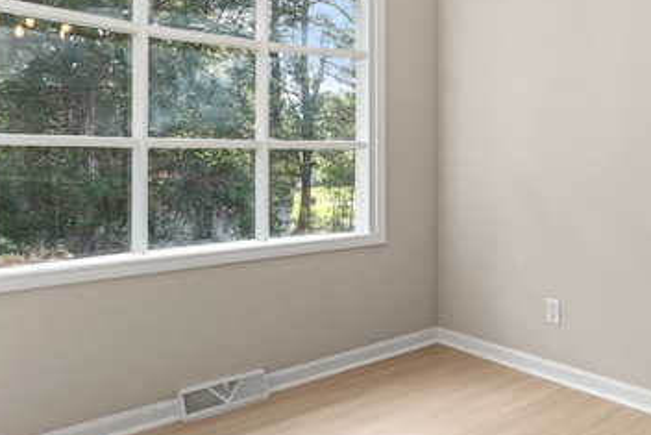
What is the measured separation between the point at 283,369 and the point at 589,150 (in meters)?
1.82

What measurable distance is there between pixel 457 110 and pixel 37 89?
7.14 feet

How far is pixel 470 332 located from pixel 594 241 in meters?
0.97

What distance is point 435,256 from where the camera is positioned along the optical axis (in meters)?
3.65

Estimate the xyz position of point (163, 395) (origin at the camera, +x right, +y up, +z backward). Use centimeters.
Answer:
(-68, -75, -270)

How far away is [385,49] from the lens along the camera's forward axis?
3311mm

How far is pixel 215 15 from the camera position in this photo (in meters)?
2.83

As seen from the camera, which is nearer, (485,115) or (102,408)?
(102,408)

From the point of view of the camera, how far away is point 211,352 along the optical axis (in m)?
2.83

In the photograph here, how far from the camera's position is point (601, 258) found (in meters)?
2.77

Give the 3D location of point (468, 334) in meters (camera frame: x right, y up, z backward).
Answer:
(0.83, -0.66, -3.49)

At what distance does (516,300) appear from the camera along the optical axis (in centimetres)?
320

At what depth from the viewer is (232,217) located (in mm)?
2961

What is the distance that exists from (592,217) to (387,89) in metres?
1.30

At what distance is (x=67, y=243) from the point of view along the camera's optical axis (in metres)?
2.52

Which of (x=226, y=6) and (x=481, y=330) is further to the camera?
(x=481, y=330)

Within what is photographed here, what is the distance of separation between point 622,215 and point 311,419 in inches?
65.5

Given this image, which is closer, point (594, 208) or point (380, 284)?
point (594, 208)

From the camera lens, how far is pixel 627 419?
2576mm

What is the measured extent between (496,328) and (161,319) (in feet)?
5.82

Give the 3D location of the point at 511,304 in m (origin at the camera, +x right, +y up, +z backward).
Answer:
(1.01, -0.46, -3.23)
